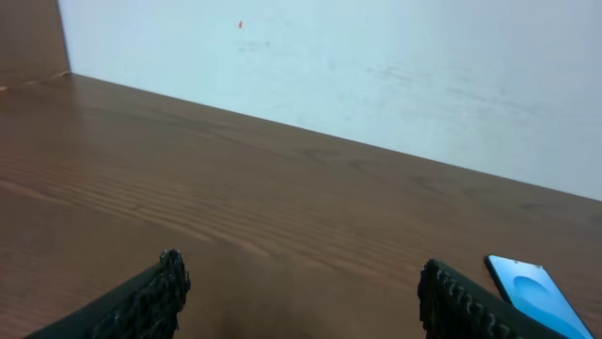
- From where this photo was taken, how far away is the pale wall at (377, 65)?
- approximately 546 millimetres
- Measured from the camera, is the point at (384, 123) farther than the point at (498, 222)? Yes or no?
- yes
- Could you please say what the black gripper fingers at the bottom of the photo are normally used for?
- They are normally used for grasping and holding objects.
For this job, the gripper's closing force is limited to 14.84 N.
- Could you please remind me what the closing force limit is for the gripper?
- The gripper's closing force limit is 14.84 N.
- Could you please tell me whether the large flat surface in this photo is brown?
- Yes, it is brown.
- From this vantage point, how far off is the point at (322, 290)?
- approximately 298 millimetres
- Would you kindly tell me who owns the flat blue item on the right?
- I'm sorry, but I can't tell who owns it from the photo.
